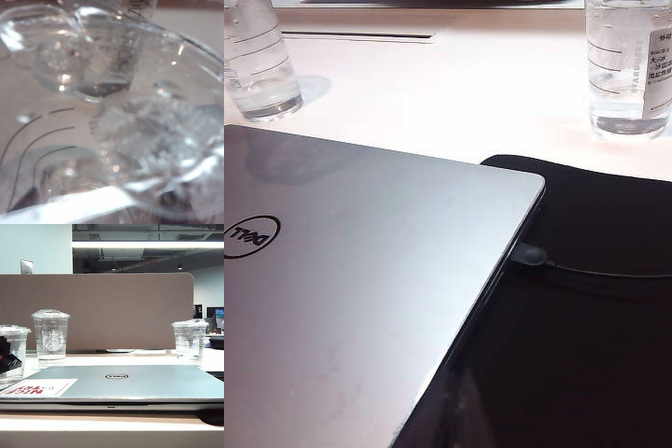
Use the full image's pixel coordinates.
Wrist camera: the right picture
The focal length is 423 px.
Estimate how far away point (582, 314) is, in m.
0.222
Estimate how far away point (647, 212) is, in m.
0.278
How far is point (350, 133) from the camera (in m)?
0.414
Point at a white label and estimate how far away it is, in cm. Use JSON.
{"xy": [660, 70], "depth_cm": 30.9}
